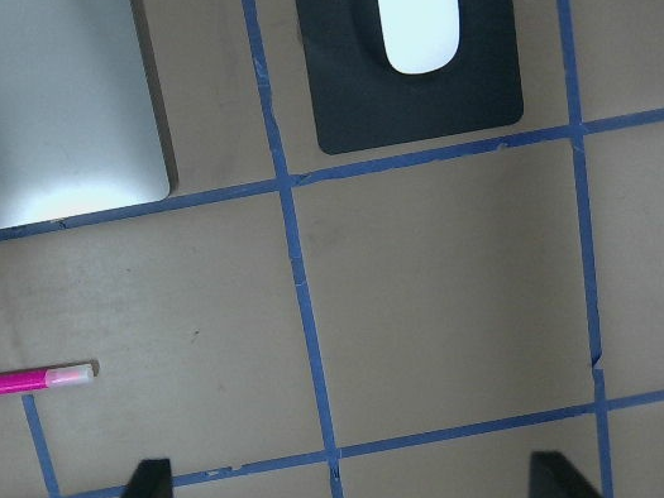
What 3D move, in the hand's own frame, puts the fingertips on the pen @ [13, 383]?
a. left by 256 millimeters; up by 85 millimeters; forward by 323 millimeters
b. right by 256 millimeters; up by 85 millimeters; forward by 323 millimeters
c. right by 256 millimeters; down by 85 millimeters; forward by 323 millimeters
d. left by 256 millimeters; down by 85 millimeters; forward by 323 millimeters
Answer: d
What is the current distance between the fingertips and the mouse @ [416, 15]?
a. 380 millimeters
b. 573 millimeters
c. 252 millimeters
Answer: a
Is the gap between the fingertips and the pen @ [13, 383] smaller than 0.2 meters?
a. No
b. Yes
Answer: a
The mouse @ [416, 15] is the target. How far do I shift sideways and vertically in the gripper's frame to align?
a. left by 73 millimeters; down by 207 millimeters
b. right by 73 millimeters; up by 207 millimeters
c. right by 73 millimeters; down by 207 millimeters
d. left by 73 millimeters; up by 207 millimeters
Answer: b
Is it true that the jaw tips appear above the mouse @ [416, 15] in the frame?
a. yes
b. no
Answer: b
